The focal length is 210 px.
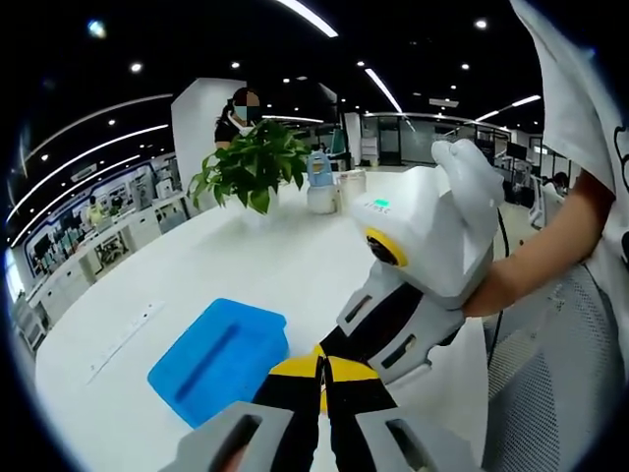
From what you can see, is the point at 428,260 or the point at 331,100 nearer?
the point at 428,260

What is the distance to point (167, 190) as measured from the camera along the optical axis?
7.992ft

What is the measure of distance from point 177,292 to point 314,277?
1.044 ft

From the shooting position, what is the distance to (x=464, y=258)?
85 millimetres

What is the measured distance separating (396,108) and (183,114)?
16.472 ft

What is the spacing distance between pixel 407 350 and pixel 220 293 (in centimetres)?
36.4

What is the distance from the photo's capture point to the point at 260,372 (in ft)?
0.633

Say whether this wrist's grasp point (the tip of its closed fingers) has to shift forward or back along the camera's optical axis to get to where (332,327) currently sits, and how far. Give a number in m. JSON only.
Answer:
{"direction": "forward", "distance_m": 0.165}

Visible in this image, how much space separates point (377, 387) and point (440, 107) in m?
6.452

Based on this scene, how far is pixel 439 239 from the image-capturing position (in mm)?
83

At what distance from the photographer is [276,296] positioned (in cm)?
35.2

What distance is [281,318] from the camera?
23.6 centimetres

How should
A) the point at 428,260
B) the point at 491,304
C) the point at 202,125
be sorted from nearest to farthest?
the point at 428,260 → the point at 491,304 → the point at 202,125

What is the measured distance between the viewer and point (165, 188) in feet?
7.865

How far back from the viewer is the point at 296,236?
56.3 centimetres

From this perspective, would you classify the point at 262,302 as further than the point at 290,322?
Yes

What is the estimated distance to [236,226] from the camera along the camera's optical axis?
2.283 feet

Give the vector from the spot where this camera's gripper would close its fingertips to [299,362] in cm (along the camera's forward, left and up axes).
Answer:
(-2.0, 1.7, 0.3)

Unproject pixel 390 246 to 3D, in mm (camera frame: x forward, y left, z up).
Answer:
(93, -30, 4)

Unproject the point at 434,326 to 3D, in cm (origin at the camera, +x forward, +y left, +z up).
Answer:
(10.8, -6.7, -4.4)

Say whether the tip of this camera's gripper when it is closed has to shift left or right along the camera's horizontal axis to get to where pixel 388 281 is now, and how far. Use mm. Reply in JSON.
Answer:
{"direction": "right", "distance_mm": 43}

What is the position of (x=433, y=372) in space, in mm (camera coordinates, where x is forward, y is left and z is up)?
(194, -129, -141)

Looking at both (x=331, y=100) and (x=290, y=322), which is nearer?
(x=290, y=322)

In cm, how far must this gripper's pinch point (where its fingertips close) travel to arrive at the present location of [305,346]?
15.7

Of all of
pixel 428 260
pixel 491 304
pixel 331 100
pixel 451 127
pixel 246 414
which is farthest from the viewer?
pixel 451 127

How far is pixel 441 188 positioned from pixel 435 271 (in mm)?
40

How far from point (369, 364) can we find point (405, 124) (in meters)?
6.065
